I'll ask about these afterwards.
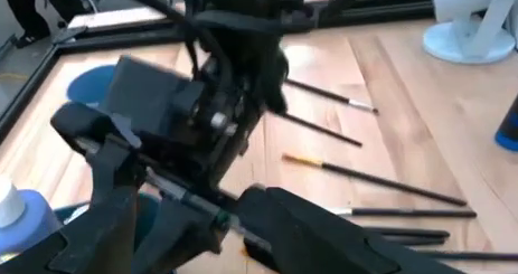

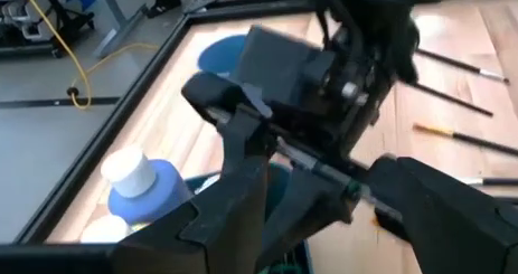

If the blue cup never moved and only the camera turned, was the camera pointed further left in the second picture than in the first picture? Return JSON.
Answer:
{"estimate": "yes"}
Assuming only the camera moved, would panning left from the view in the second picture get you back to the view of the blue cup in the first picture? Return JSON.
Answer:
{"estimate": "no"}
